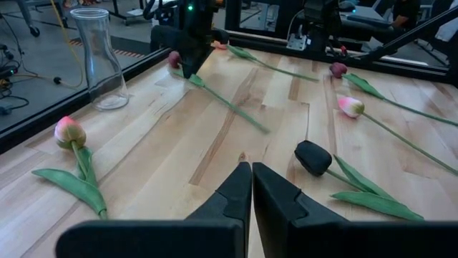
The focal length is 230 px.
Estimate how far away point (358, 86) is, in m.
0.527
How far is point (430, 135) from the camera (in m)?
0.394
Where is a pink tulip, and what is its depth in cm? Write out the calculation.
Position in the image: (351, 104)
Edges: (338, 100), (363, 113)
Size in pixels = sqrt((363 - 338)^2 + (113 - 100)^2) = 28 px
True size: about 4.8 cm
Depth = focal length * true size / size in pixels = 230 * 4.8 / 28 = 39.4 cm
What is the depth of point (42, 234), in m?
0.207
